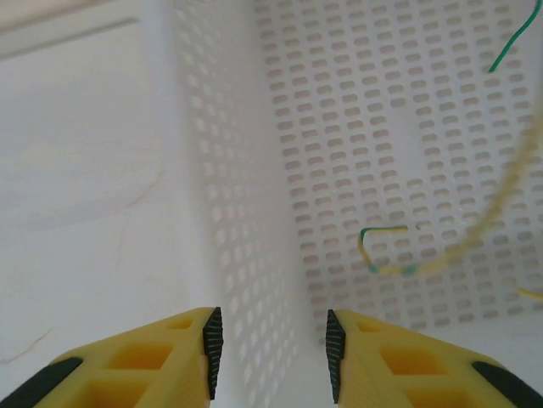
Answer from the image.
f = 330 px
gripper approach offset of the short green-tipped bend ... 4.9 inches
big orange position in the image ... not in the image
